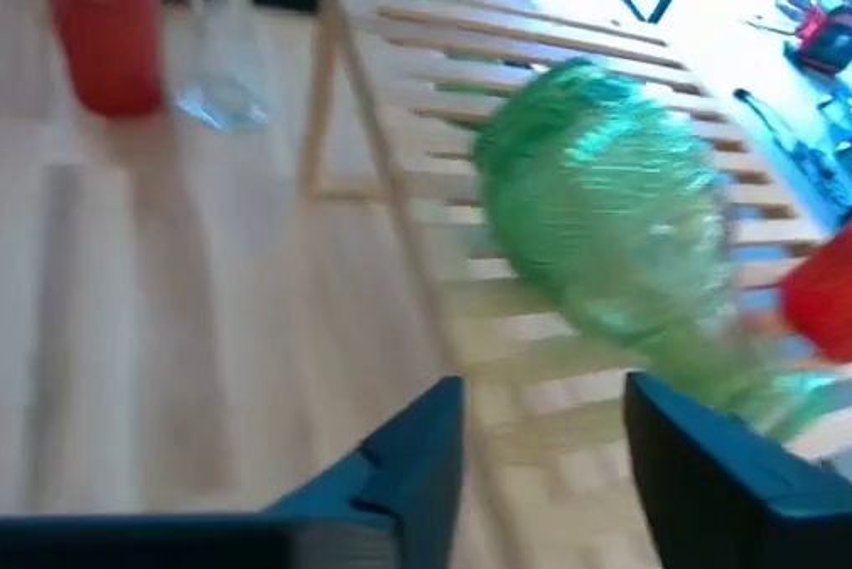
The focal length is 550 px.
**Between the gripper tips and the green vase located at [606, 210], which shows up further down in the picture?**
The gripper tips

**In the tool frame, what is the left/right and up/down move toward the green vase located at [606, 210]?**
Right by 1.9 centimetres, up by 2.8 centimetres

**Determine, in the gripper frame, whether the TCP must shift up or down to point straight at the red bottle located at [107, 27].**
Up

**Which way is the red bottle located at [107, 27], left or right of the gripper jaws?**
Left

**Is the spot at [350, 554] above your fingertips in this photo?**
No

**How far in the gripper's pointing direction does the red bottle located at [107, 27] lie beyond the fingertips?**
28.6 centimetres

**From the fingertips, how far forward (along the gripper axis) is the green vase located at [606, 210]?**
5.0 centimetres

